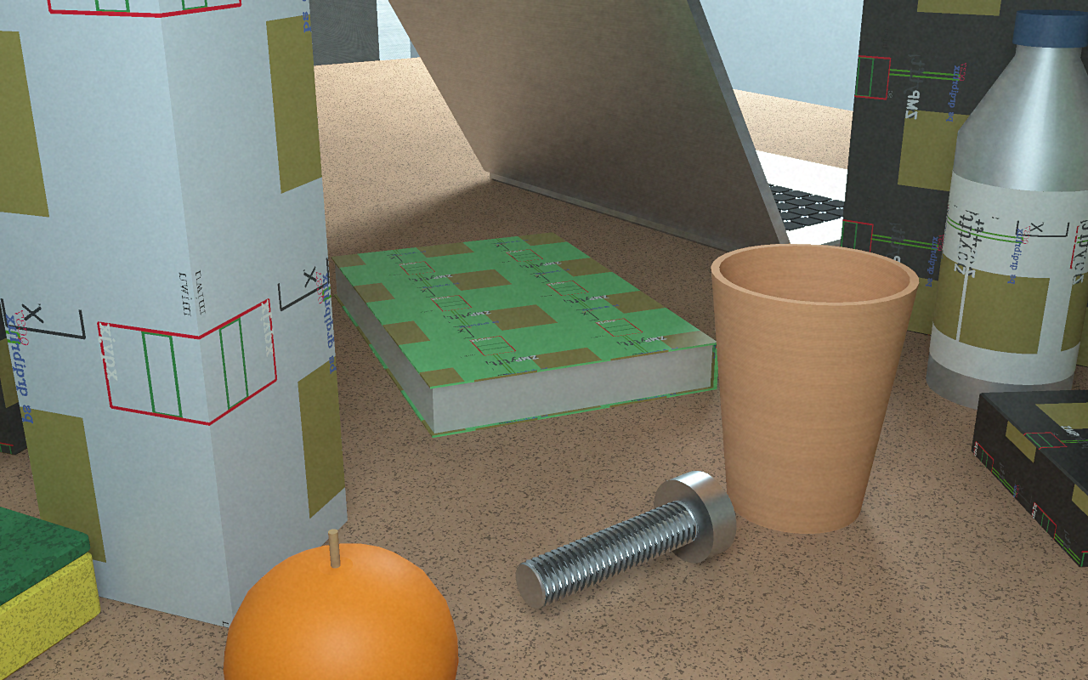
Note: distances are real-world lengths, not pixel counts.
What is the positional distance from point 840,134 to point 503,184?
39.5 centimetres

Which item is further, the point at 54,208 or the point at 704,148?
the point at 704,148

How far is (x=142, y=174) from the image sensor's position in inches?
12.30

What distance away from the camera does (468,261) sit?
65.4 centimetres

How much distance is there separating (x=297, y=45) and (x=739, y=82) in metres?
3.249

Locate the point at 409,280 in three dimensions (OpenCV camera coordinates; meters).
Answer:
(-0.074, -0.032, 0.620)

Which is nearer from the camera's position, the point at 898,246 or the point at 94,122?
the point at 94,122

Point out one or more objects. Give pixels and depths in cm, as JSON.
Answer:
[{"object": "bottle", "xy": [1017, 223], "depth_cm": 48.4}, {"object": "laptop", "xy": [619, 117], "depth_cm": 73.3}]

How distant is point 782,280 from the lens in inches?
17.37

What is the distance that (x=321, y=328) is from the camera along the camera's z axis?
1.278 feet

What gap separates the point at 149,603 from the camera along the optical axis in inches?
14.62

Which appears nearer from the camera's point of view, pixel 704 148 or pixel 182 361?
pixel 182 361

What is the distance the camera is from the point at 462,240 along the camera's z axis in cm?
78.4

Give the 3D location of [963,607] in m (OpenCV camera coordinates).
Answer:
(0.139, 0.088, 0.373)

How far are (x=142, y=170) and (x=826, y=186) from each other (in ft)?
2.166

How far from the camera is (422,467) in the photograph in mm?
467

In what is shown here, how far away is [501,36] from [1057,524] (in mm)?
501

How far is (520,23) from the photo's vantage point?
0.738 metres
